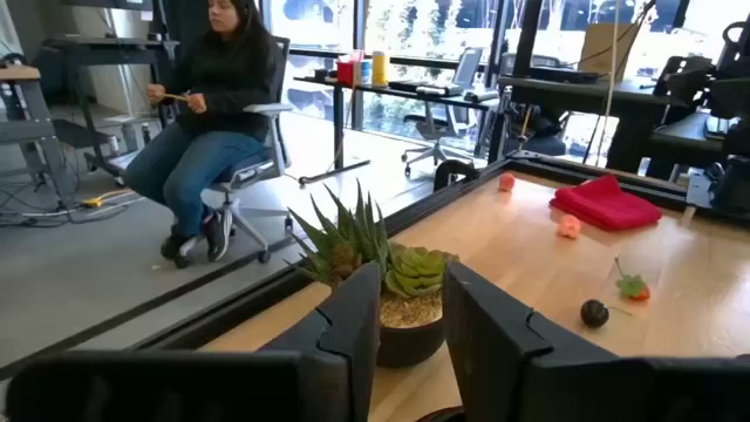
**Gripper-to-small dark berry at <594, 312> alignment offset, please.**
19.3 centimeters to the right, then 15.2 centimeters down

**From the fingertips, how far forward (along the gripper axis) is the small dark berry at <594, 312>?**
approx. 20.6 centimeters

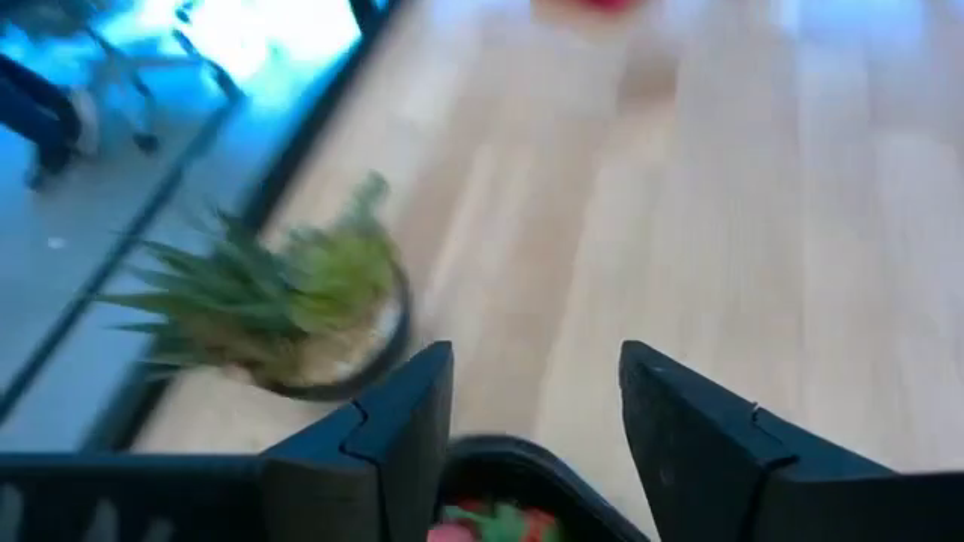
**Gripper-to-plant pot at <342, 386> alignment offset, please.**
8.7 centimeters to the left, then 8.9 centimeters down

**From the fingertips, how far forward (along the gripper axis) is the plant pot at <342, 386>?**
approx. 12.8 centimeters

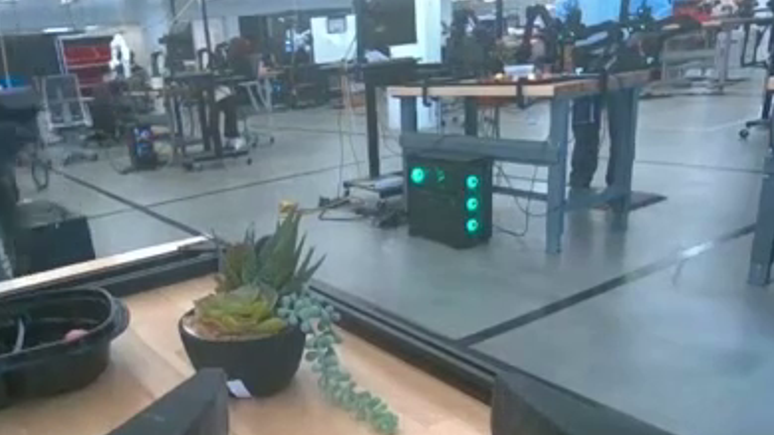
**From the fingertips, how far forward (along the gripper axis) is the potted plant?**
approx. 34.9 centimeters

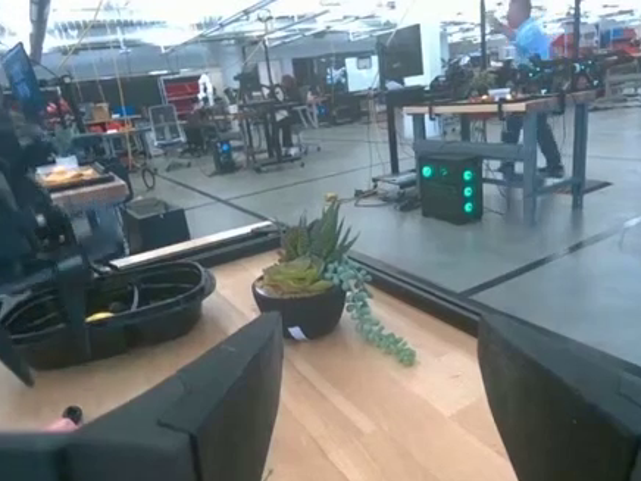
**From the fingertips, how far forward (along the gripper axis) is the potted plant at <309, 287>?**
approx. 34.8 centimeters

